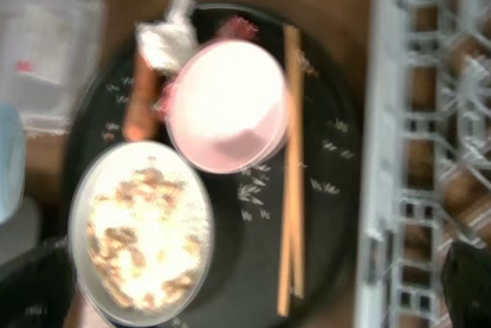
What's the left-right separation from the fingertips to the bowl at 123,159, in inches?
Left: 5.9 inches.
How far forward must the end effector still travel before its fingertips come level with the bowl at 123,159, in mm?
Approximately 303 millimeters.
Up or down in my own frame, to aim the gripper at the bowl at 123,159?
Down.
